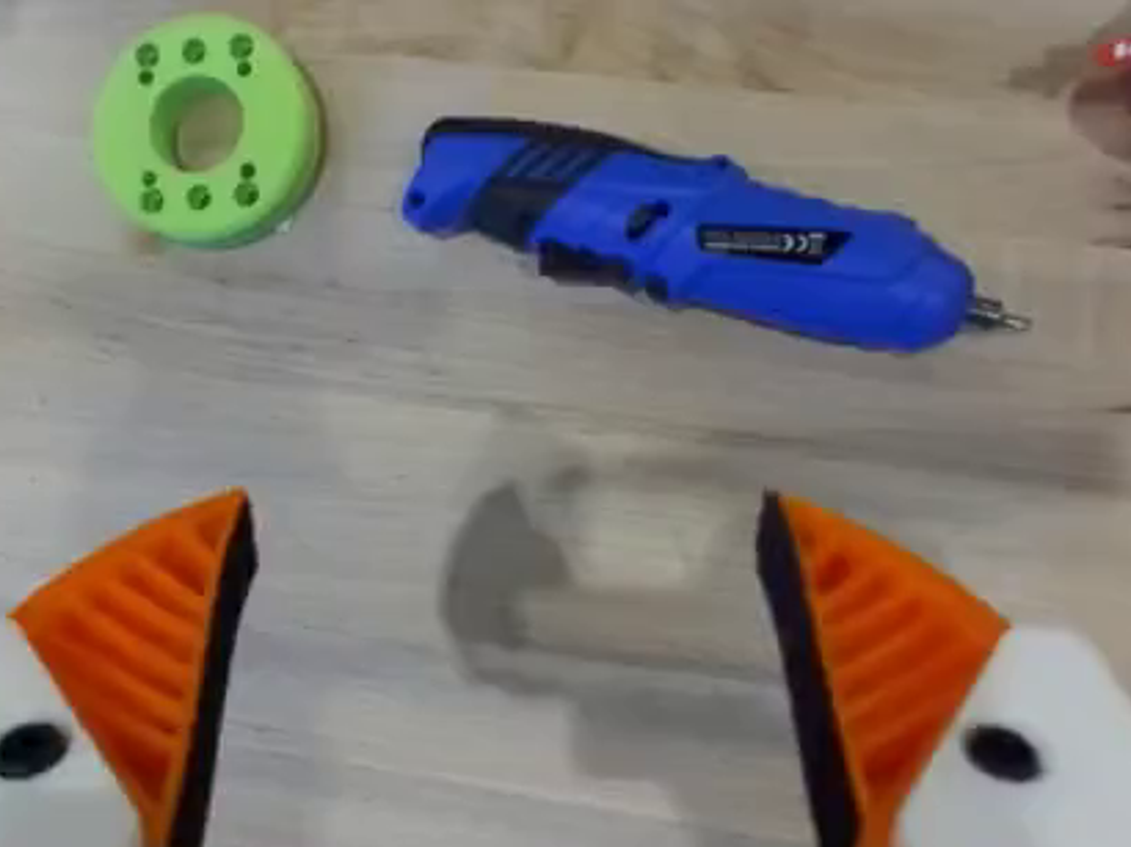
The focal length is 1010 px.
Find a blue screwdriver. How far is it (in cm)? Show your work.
Position in the image: (693, 233)
Opposite edges: (417, 165), (1000, 303)
Size in pixels = √((1000 − 417)² + (303 − 165)²) = 599 px
True size ≈ 22.1 cm
Distance from the camera = focal length × true size ÷ size in pixels = 1010 × 22.1 ÷ 599 = 37.3 cm
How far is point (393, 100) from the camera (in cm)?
40.2
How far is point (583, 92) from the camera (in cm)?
39.4
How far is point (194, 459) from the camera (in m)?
0.410
